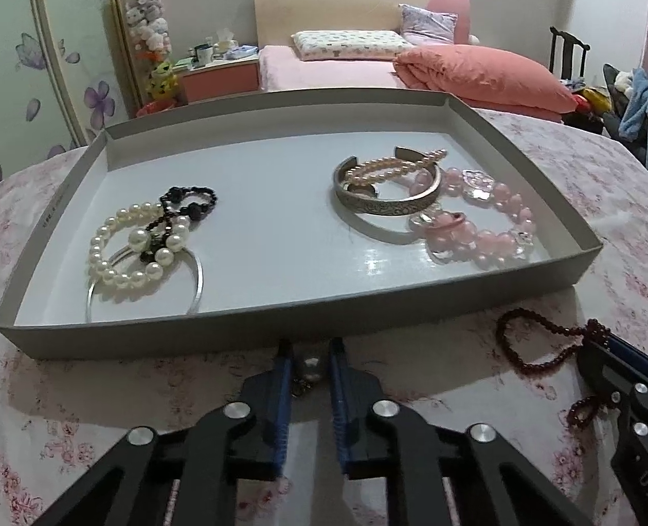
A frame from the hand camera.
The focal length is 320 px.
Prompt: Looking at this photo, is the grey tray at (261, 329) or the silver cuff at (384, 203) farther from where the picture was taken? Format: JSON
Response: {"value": "silver cuff"}

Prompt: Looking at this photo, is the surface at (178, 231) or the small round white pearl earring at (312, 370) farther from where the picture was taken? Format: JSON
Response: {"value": "surface at (178, 231)"}

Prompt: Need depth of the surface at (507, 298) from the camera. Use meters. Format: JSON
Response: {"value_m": 0.136}

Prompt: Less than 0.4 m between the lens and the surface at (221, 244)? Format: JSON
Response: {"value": true}

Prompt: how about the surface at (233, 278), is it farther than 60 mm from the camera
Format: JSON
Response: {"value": true}

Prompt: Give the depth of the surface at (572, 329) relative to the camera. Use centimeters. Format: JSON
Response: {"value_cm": 13.3}

